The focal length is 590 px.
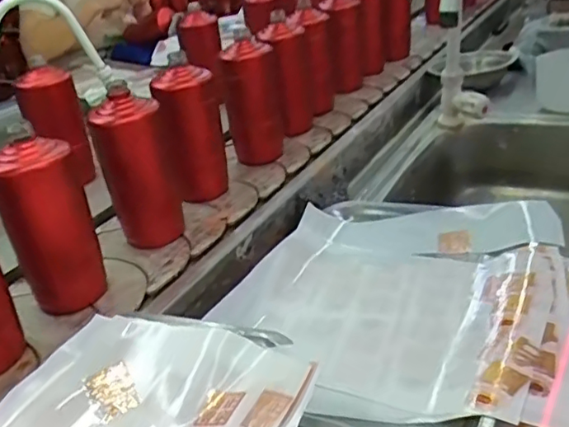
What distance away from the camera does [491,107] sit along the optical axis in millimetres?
1001

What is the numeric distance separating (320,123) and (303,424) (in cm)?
65.1

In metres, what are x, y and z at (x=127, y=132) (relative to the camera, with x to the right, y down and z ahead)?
(-0.175, -0.090, 0.655)

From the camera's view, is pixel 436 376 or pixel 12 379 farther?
pixel 12 379

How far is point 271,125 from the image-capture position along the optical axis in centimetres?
88.9

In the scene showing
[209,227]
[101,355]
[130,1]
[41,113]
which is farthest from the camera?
[130,1]

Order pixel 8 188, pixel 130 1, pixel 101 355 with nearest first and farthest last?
pixel 101 355
pixel 8 188
pixel 130 1

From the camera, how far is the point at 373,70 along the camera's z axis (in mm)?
1200

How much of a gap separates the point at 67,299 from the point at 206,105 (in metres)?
0.304

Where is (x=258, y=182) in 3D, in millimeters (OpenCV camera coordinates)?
(-37, -44, 836)

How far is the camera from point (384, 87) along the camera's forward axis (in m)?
1.148

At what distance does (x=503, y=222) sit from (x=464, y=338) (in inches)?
6.81

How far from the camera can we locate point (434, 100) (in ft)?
3.751

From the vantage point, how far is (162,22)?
4.995ft

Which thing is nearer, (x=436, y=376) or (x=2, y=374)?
(x=436, y=376)

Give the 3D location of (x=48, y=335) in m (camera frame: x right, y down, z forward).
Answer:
(-0.238, 0.123, 0.593)

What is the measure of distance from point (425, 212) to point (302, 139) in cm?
32.0

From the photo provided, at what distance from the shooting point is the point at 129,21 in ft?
5.137

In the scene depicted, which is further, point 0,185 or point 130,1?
point 130,1

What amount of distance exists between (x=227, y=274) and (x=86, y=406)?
23.4 cm

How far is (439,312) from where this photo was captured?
55.9cm

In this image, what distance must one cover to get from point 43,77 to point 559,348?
0.712 metres

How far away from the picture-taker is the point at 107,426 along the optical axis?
17.18 inches
